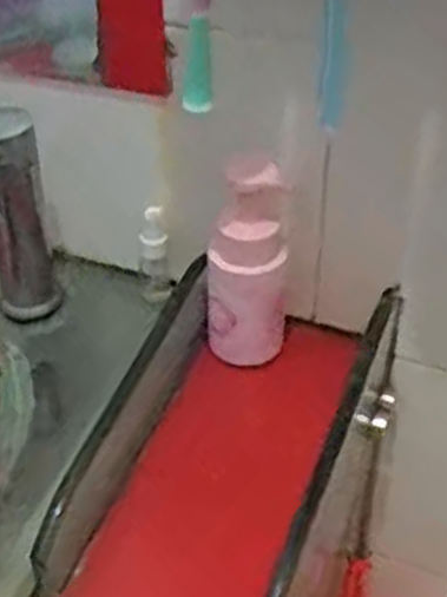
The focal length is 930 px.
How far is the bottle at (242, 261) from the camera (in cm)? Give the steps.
Edge pixels: (248, 156), (248, 366)
True size ≈ 15.5 cm
Size in the image = 366 - 156 = 210 px
Depth = focal length * true size / size in the image = 930 * 15.5 / 210 = 68.6 cm
